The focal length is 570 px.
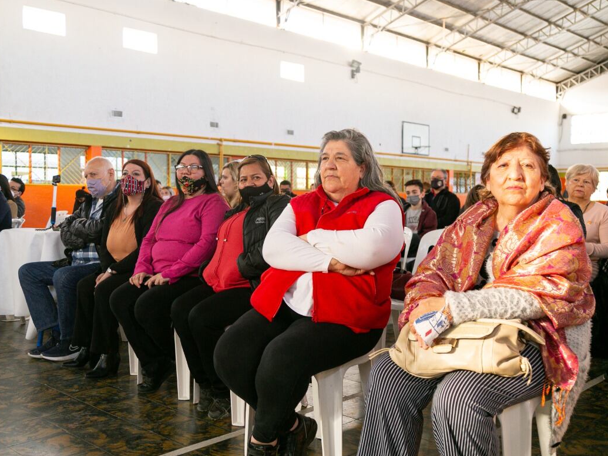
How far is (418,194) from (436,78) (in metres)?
10.9

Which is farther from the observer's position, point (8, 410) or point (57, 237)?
point (57, 237)

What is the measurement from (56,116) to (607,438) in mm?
9437

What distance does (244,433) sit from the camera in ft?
7.39

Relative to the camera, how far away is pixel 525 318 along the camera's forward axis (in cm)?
152

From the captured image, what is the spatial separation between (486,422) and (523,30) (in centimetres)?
1705

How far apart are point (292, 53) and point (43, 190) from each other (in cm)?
614

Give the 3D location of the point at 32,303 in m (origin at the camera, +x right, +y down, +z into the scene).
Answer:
(-1.72, 0.48, 3.53)

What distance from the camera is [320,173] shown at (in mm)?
2116

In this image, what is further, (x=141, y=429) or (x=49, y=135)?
(x=49, y=135)

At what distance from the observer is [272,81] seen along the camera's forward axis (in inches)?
493

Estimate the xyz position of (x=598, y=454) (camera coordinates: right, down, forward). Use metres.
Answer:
(1.06, 0.81, 2.11)

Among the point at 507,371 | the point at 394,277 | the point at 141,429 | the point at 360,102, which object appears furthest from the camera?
the point at 360,102

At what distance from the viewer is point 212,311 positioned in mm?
2368

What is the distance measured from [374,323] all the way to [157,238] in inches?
59.6

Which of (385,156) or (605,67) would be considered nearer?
(385,156)

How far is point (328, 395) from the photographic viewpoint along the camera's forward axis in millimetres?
1795

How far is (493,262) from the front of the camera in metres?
1.70

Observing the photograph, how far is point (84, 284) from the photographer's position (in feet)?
10.4

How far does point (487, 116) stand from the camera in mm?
17936

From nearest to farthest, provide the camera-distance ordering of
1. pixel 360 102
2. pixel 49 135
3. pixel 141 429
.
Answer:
pixel 141 429 < pixel 49 135 < pixel 360 102

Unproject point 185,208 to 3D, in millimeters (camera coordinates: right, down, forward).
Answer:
(-616, -100, 2960)

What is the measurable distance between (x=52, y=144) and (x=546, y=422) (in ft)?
31.7
